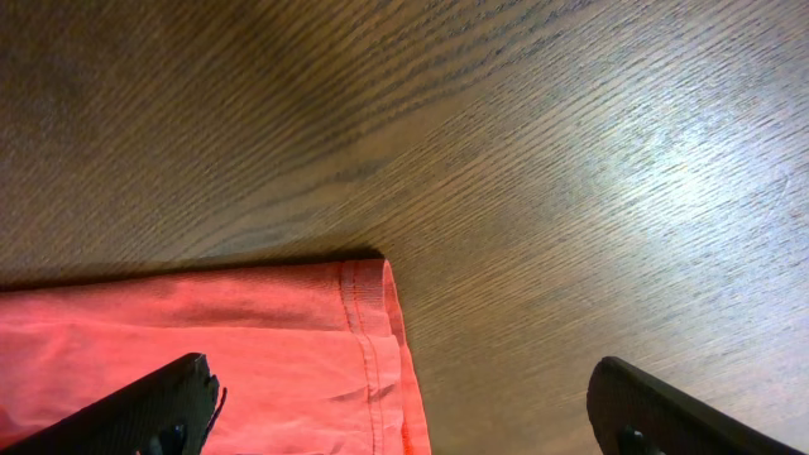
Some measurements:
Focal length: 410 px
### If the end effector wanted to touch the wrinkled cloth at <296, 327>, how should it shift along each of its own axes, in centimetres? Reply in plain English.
The fingertips will meet the wrinkled cloth at <296, 327> after a gripper-frame move of 5.2 centimetres to the left, 6.0 centimetres down and 9.2 centimetres forward.

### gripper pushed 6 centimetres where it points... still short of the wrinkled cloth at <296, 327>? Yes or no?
Yes.

